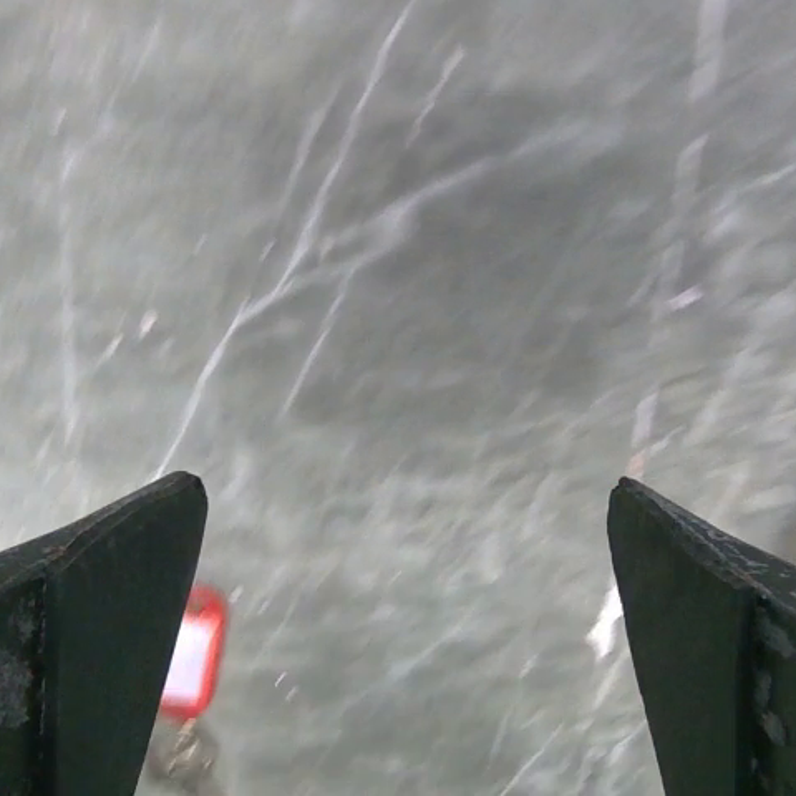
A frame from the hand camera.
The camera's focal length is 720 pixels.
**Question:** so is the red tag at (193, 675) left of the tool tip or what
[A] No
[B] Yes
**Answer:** B

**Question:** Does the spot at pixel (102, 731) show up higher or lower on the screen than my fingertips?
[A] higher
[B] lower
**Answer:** B

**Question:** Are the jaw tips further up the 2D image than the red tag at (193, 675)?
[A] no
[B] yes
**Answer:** B

